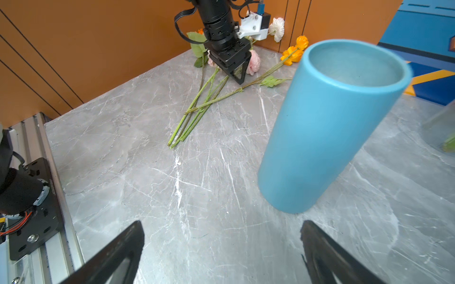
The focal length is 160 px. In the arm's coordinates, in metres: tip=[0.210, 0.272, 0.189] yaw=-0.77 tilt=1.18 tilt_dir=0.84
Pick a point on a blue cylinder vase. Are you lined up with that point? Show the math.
Blue cylinder vase: at (351, 79)
Spot straight below the gripper: (233, 260)
Gap right in the picture ≈ 0.125 m
Gap up in the picture ≈ 0.112 m
Picture right, in the arm's axes = (cos(yaw), sin(yaw)) = (cos(-0.77), sin(-0.77)) = (0.718, -0.696)
Picture up, in the arm's axes = (-sin(yaw), cos(yaw)) = (0.696, 0.718)
Move = gap right × picture right + gap up × picture up = 0.125 × (0.718, -0.696) + 0.112 × (0.696, 0.718) = (0.168, -0.007) m
Target = tip + move = (0.210, 0.272) + (0.168, -0.007) = (0.378, 0.265) m
Distance to move = √(0.168² + (-0.007)²) = 0.168 m
Lined up (within 0.02 m)? 0.168 ≥ 0.02, so no
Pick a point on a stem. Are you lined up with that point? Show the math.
Stem: at (209, 81)
Spot straight below the gripper: (233, 260)
Gap right in the picture ≈ -0.049 m
Gap up in the picture ≈ 0.416 m
Picture right, in the arm's axes = (cos(yaw), sin(yaw)) = (cos(-0.77), sin(-0.77)) = (0.718, -0.696)
Picture up, in the arm's axes = (-sin(yaw), cos(yaw)) = (0.696, 0.718)
Move = gap right × picture right + gap up × picture up = -0.049 × (0.718, -0.696) + 0.416 × (0.696, 0.718) = (0.254, 0.333) m
Target = tip + move = (0.210, 0.272) + (0.254, 0.333) = (0.464, 0.605) m
Distance to move = √(0.254² + 0.333²) = 0.419 m
Lined up (within 0.02 m)? 0.419 ≥ 0.02, so no
